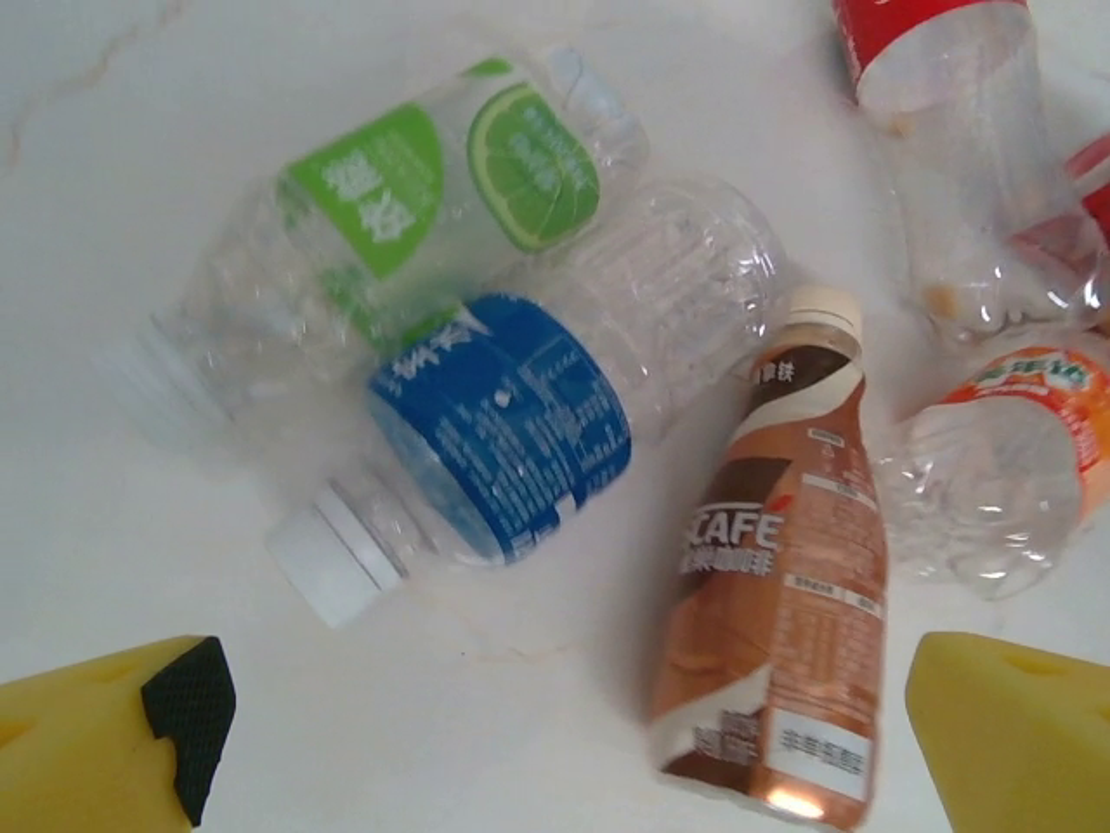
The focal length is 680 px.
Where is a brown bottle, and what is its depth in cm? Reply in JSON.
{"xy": [772, 592], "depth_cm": 17.5}
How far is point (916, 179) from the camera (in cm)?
26.1
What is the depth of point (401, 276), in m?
0.170
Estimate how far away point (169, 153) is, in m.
0.218
